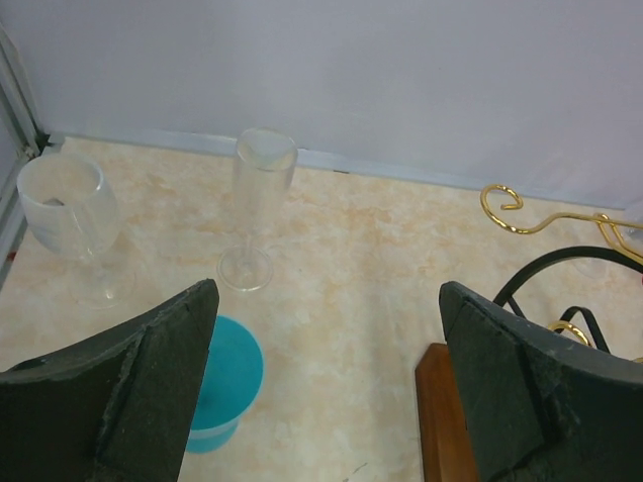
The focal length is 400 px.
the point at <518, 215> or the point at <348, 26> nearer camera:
the point at <348, 26>
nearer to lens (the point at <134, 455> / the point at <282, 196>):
the point at <134, 455>
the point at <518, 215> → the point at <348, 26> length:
44.1 cm
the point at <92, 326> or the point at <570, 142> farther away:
the point at <570, 142>
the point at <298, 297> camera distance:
50.1 cm
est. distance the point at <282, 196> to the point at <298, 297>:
17.4 cm
